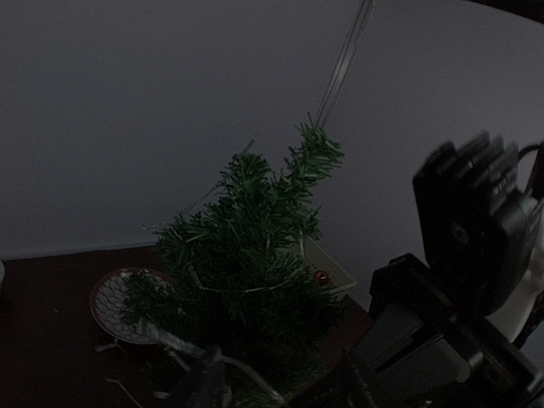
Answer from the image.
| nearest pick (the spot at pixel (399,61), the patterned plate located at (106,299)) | The patterned plate located at (106,299). |
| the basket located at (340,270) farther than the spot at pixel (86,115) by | 310 millimetres. |
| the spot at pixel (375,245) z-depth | 823 millimetres. |
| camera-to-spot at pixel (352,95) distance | 851 millimetres. |
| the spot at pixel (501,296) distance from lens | 66 millimetres. |
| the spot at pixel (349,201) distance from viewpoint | 886 millimetres. |
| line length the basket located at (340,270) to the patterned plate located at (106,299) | 603 millimetres. |
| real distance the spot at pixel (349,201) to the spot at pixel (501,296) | 837 millimetres. |
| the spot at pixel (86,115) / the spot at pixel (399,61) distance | 832 millimetres. |
